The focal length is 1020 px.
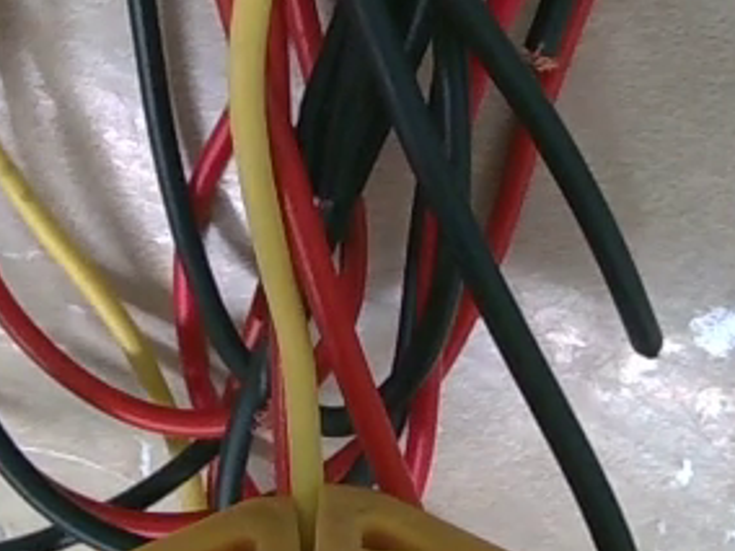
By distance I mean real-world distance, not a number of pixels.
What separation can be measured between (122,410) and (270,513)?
0.144ft

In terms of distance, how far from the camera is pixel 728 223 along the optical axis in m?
0.113

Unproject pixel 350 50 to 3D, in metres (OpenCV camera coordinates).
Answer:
(-0.002, -0.021, 0.093)

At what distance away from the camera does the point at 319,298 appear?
0.089 meters

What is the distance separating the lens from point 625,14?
105 millimetres

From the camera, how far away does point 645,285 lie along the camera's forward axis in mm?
118

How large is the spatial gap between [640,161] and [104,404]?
0.070 meters

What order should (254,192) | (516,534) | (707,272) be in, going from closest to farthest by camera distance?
(254,192), (707,272), (516,534)

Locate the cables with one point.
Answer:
(262, 1)

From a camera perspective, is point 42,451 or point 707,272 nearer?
point 707,272

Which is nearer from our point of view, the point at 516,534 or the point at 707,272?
the point at 707,272

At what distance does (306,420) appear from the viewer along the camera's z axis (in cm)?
8.9

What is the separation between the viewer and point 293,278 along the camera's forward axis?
0.087 metres

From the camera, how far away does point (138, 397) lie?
4.97 inches

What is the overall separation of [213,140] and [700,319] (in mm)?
59

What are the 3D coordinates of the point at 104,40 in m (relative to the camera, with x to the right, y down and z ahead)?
(-0.031, -0.028, 0.116)

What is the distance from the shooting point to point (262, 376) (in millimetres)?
113

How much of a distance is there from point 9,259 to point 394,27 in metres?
0.072
